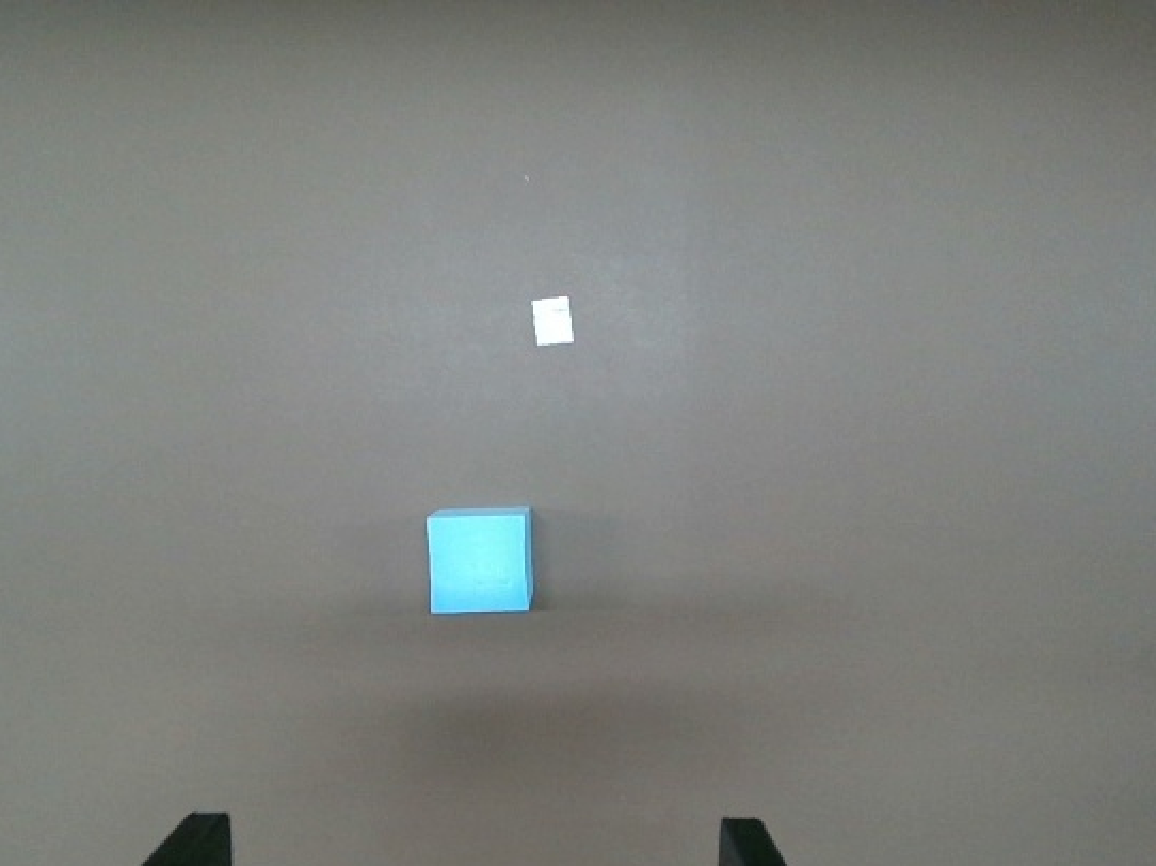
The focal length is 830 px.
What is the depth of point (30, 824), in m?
0.59
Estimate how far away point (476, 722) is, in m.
0.58
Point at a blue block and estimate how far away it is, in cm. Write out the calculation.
Position in the image: (480, 562)
Edge pixels: (479, 507), (482, 612)
Size in pixels = sqrt((482 - 479)**2 + (612 - 507)**2) = 105 px
Physical size ~ 6.4 cm
Depth = focal length * physical size / size in pixels = 830 * 6.4 / 105 = 50.6 cm
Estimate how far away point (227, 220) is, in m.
0.55
